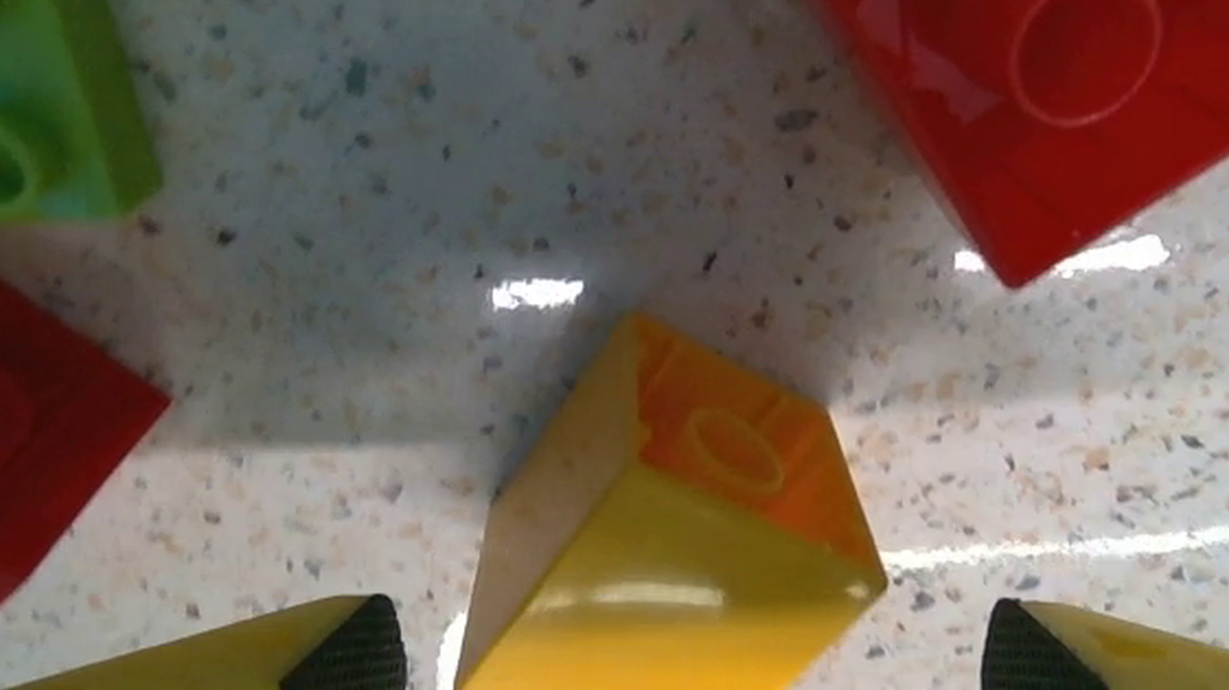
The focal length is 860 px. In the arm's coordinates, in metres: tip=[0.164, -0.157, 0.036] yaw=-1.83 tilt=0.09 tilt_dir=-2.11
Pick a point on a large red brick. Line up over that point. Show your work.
Large red brick: at (1032, 3)
Where the gripper would land: (692, 642)
Gap right in the picture ≈ 0.027 m
Gap up in the picture ≈ 0.064 m
Picture right, in the arm's axes = (cos(yaw), sin(yaw)) = (cos(-1.83), sin(-1.83)) = (-0.256, -0.967)
Picture up, in the arm's axes = (-sin(yaw), cos(yaw)) = (0.967, -0.256)
Move = gap right × picture right + gap up × picture up = 0.027 × (-0.256, -0.967) + 0.064 × (0.967, -0.256) = (0.055, -0.042) m
New position = tip + move = (0.164, -0.157) + (0.055, -0.042) = (0.219, -0.199) m
Length of the move = √(0.055² + (-0.042)²) = 0.069 m
Lined up before the move (within 0.02 m)? 0.069 ≥ 0.02, so no
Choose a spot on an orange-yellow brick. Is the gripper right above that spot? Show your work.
Orange-yellow brick: at (671, 561)
Where the gripper would land: (692, 642)
Gap right in the picture ≈ -0.002 m
Gap up in the picture ≈ 0.013 m
Picture right, in the arm's axes = (cos(yaw), sin(yaw)) = (cos(-1.83), sin(-1.83)) = (-0.256, -0.967)
Picture up, in the arm's axes = (-sin(yaw), cos(yaw)) = (0.967, -0.256)
Move = gap right × picture right + gap up × picture up = -0.002 × (-0.256, -0.967) + 0.013 × (0.967, -0.256) = (0.013, -0.001) m
New position = tip + move = (0.164, -0.157) + (0.013, -0.001) = (0.177, -0.158) m
Length of the move = √(0.013² + (-0.001)²) = 0.013 m
Lined up (within 0.02 m)? 0.013 < 0.02, so yes
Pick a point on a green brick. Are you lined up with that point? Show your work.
Green brick: at (47, 25)
Where the gripper would land: (692, 642)
Gap right in the picture ≈ -0.059 m
Gap up in the picture ≈ 0.062 m
Picture right, in the arm's axes = (cos(yaw), sin(yaw)) = (cos(-1.83), sin(-1.83)) = (-0.256, -0.967)
Picture up, in the arm's axes = (-sin(yaw), cos(yaw)) = (0.967, -0.256)
Move = gap right × picture right + gap up × picture up = -0.059 × (-0.256, -0.967) + 0.062 × (0.967, -0.256) = (0.075, 0.041) m
New position = tip + move = (0.164, -0.157) + (0.075, 0.041) = (0.239, -0.116) m
Length of the move = √(0.075² + 0.041²) = 0.085 m
Lined up (within 0.02 m)? 0.085 ≥ 0.02, so no
